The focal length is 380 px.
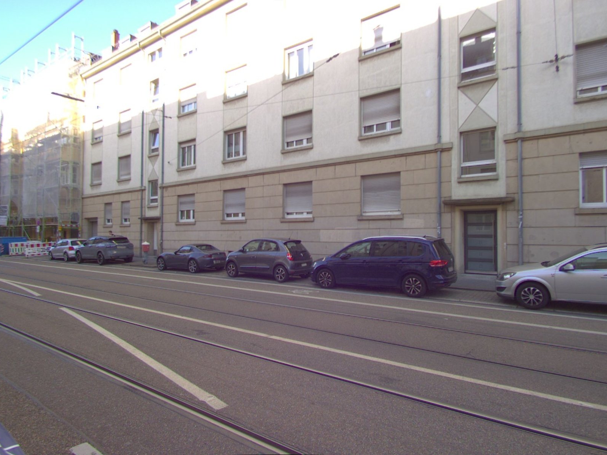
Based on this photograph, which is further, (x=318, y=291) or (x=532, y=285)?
(x=318, y=291)

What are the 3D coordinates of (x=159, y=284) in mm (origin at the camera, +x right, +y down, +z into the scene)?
(-4592, 1776, 11768)

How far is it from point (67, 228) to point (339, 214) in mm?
23920

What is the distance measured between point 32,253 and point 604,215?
3614cm

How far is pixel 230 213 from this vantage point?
67.1 ft

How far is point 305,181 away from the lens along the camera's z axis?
57.4ft

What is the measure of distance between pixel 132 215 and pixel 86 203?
23.3 ft

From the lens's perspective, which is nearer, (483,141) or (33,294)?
(33,294)

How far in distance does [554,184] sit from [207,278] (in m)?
12.2

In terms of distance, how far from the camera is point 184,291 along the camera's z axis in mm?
10401

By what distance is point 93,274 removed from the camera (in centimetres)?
1518

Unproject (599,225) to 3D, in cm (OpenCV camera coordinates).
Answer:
(855, -6, 1150)

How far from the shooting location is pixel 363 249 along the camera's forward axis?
510 inches

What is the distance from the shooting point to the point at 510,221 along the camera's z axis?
41.8ft

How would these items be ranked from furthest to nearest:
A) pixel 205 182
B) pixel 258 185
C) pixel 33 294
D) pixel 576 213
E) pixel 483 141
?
pixel 205 182 → pixel 258 185 → pixel 483 141 → pixel 576 213 → pixel 33 294

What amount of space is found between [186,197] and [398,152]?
13.4 meters

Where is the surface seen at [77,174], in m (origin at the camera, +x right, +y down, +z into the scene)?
(-18.98, -4.36, 30.70)

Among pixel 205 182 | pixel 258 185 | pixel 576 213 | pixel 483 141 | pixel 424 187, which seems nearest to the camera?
pixel 576 213

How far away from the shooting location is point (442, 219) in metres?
14.0

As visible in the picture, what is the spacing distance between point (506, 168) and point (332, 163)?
6.59m

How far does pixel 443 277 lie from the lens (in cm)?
1025

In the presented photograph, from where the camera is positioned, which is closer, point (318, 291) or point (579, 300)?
point (579, 300)

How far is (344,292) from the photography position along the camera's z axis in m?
11.3
